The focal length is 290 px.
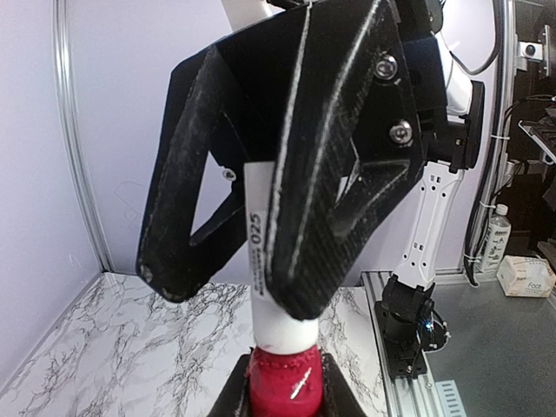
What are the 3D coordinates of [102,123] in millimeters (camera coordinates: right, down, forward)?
(-437, -218, 595)

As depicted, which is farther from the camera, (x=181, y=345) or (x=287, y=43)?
(x=181, y=345)

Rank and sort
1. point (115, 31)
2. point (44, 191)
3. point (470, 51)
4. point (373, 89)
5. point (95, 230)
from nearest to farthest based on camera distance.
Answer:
1. point (373, 89)
2. point (470, 51)
3. point (115, 31)
4. point (44, 191)
5. point (95, 230)

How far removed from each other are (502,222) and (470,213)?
4.25 inches

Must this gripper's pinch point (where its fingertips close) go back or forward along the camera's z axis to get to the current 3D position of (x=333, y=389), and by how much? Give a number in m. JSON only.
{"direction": "back", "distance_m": 0.027}

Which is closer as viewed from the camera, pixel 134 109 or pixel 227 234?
pixel 227 234

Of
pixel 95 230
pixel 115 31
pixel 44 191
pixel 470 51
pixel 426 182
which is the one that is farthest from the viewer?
pixel 95 230

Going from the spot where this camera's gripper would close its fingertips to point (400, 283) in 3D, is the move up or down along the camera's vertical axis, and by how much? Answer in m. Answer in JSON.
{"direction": "down", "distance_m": 0.057}

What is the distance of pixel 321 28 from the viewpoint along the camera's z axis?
0.062 meters

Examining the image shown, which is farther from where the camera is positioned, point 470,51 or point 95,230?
point 95,230

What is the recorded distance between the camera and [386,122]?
0.080 m

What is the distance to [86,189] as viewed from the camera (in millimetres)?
661

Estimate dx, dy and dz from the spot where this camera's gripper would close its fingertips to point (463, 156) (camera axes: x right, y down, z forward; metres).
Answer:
(0.245, -0.131, 0.252)

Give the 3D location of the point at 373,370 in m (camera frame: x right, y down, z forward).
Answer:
(0.154, 0.269, 0.441)

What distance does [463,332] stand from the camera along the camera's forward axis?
0.493 m

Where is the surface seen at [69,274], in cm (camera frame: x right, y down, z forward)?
(-55.6, 15.6, 61.5)

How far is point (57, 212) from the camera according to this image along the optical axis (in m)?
0.581

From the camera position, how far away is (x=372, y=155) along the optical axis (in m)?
0.088

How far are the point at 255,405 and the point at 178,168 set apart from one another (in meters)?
0.064

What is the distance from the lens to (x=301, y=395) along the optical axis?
6.2 centimetres

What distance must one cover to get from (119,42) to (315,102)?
698 mm

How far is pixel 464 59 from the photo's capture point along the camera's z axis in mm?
461

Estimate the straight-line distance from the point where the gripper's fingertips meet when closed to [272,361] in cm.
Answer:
3.2

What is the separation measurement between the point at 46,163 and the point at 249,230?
74.0 centimetres

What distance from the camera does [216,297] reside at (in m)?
0.639

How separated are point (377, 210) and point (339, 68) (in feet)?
0.118

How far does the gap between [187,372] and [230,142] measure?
48.4 cm
